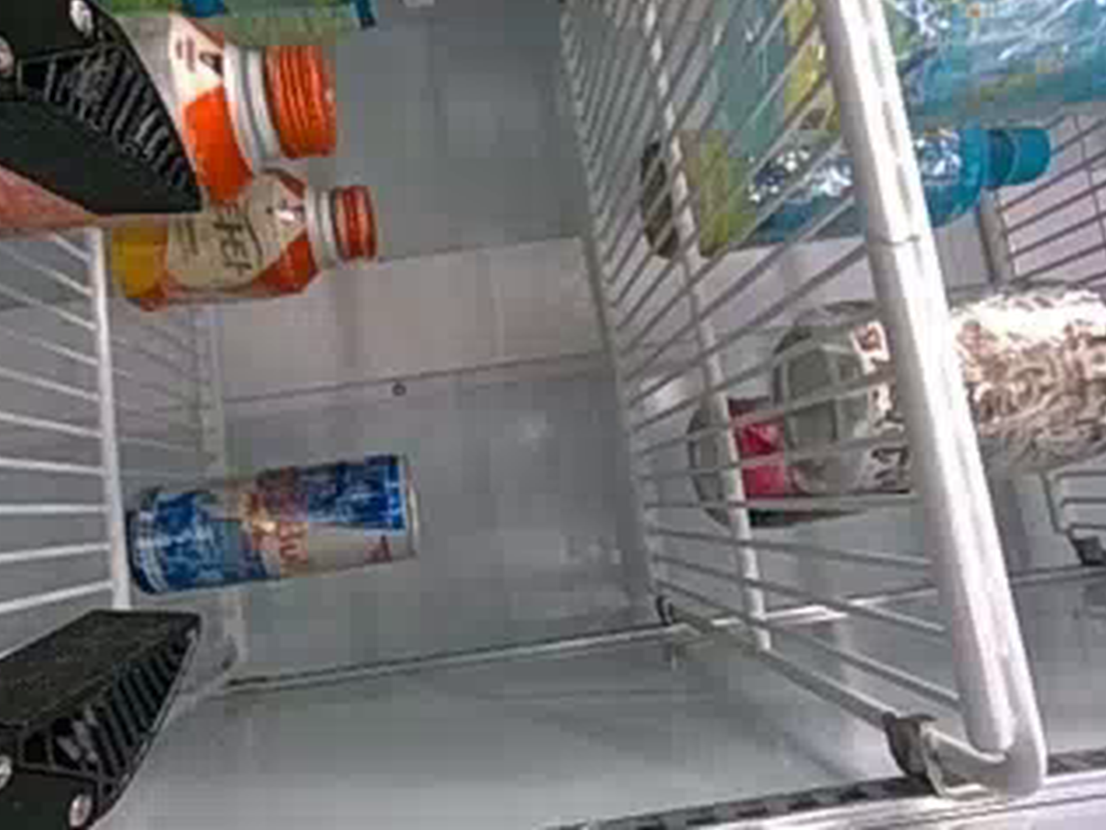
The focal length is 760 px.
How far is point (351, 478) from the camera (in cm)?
35.0
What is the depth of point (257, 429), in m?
0.52
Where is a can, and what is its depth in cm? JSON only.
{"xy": [320, 520], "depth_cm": 34.4}
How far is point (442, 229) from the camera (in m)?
0.54
